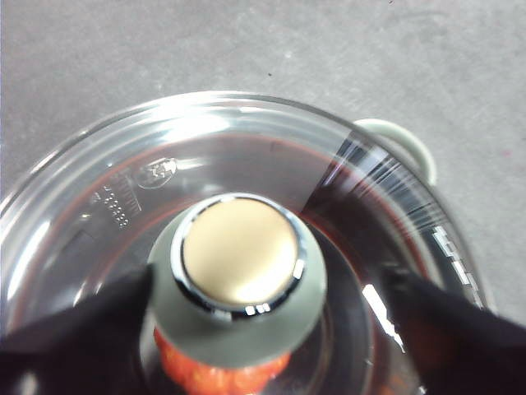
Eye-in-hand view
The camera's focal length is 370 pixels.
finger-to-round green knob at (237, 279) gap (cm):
1.2
